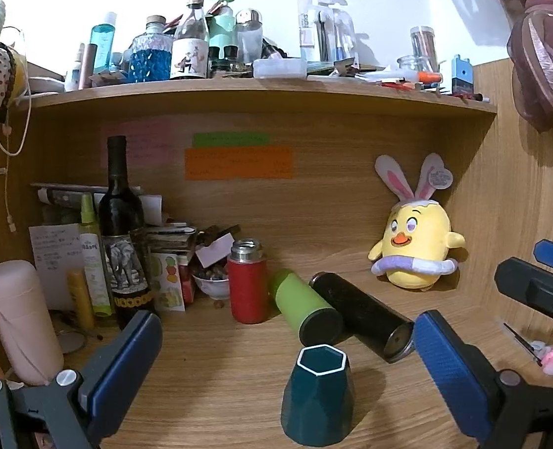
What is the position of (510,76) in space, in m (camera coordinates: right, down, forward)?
(0.389, -0.251, 0.350)

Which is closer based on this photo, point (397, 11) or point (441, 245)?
point (441, 245)

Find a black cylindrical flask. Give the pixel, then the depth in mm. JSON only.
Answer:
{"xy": [363, 317], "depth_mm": 390}

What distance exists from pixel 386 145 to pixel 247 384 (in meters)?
0.54

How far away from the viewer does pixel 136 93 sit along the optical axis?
323mm

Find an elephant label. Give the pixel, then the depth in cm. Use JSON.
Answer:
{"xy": [127, 265], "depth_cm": 39.3}

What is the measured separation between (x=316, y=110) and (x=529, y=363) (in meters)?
0.57

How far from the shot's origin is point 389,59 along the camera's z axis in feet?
1.95

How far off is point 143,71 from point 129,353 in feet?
1.28

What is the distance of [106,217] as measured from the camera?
0.38 meters

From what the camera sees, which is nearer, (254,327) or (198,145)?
(254,327)

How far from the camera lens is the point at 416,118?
0.61 m

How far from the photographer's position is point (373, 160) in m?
0.62

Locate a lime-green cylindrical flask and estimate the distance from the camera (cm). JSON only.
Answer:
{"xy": [306, 305], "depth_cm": 41.0}

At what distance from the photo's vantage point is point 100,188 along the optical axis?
408 millimetres

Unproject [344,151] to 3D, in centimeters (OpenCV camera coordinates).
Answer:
(14.0, -15.2, 60.7)

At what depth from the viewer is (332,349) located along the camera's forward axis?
0.869 ft

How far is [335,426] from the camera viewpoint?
0.23 m

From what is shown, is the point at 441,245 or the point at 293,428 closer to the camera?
the point at 293,428

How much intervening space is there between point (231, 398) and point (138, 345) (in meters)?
0.27
